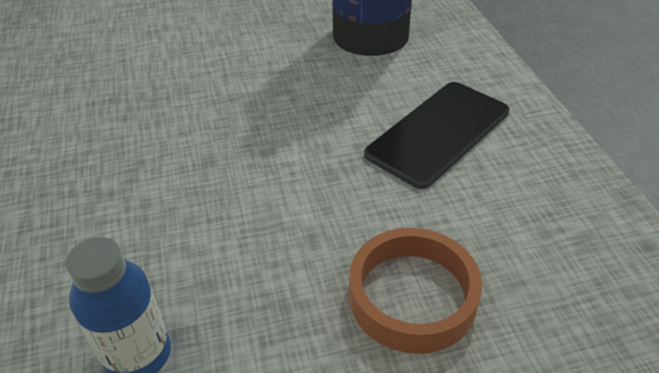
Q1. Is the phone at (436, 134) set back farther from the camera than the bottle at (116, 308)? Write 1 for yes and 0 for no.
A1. 1

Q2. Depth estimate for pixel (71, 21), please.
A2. That's 74 cm.

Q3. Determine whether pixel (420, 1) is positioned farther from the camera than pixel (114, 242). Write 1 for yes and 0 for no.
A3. 1

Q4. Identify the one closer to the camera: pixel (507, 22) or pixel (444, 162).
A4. It's pixel (444, 162).

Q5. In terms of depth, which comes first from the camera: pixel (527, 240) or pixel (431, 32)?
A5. Should be pixel (527, 240).

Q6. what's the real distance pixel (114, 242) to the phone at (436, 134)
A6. They're about 32 cm apart.

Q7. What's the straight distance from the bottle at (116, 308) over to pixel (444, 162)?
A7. Around 30 cm, point to point.

